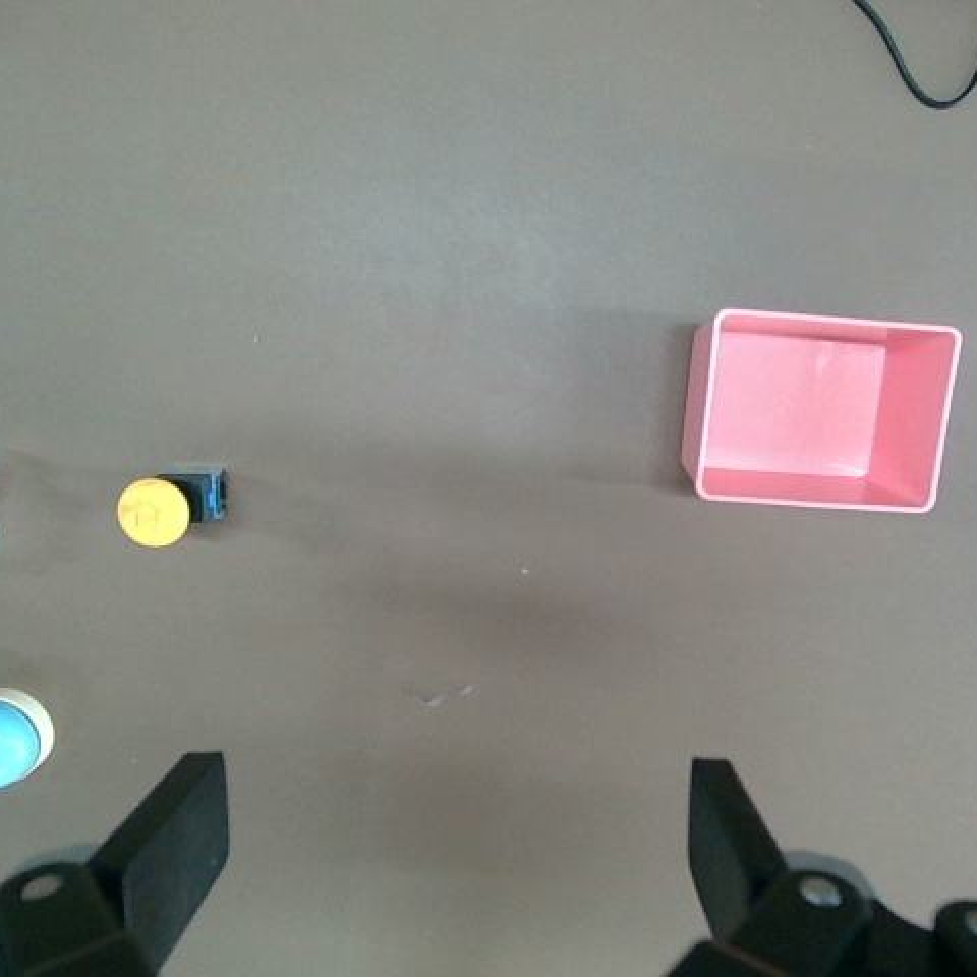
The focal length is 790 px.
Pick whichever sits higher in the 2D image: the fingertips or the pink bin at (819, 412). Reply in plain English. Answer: The pink bin at (819, 412) is higher in the 2D image.
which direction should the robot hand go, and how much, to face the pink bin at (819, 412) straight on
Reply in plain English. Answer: The offset is 213 millimeters right and 70 millimeters up.
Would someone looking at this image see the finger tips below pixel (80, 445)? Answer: Yes.
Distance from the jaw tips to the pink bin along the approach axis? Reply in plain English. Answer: Roughly 364 millimeters ahead of the tips.
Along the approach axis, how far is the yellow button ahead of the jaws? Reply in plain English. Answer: Roughly 278 millimeters ahead of the tips.
